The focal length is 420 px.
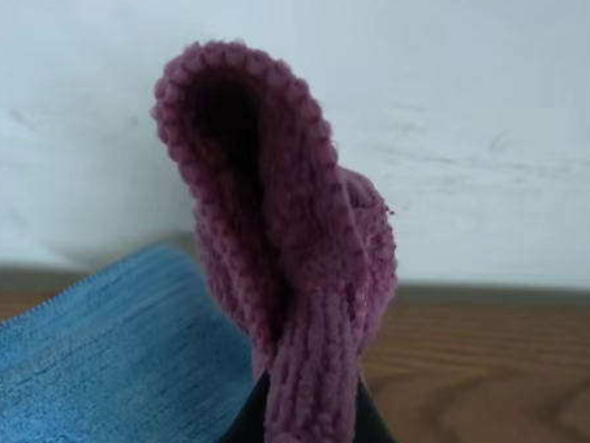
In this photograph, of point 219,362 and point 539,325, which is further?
point 539,325

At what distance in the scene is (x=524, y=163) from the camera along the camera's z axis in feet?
1.013

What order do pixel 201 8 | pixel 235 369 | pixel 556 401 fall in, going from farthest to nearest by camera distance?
pixel 556 401 → pixel 235 369 → pixel 201 8

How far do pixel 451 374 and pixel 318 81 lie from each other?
273 millimetres

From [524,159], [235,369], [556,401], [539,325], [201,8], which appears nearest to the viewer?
[201,8]

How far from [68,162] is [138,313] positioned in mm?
126

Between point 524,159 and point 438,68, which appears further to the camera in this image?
point 524,159

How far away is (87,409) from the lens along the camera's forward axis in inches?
8.65

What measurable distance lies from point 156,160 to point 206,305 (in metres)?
0.111

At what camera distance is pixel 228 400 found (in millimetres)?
227

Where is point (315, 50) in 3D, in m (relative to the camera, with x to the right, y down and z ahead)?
(0.012, -0.095, 0.234)

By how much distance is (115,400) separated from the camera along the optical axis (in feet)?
0.728

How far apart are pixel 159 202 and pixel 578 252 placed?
1.301 feet

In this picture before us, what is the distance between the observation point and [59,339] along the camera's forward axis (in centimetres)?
23.5

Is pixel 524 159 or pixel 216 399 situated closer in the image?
pixel 216 399

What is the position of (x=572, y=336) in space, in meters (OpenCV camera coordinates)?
(0.275, 0.114, 0.408)

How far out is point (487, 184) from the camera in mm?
326

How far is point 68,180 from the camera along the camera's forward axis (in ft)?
1.017

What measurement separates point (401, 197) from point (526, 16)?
0.151 meters

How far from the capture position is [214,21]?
0.220m

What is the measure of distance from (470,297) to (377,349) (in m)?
0.120

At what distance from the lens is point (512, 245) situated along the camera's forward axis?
39.3cm

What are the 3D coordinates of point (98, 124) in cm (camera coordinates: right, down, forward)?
(-12.5, -6.2, 27.2)
